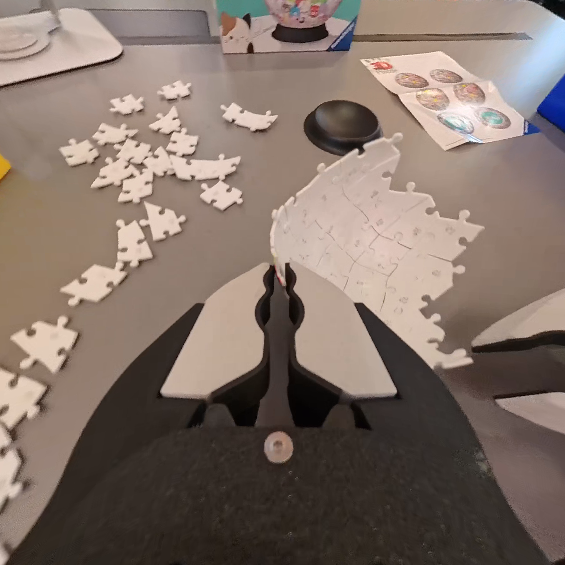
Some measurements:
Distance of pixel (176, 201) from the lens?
214 millimeters

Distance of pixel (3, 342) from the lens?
154 millimeters

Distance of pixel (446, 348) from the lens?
170 millimeters

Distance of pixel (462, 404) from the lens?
154 millimeters

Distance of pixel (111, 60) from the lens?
309 millimeters

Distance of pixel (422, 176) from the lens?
248 millimeters

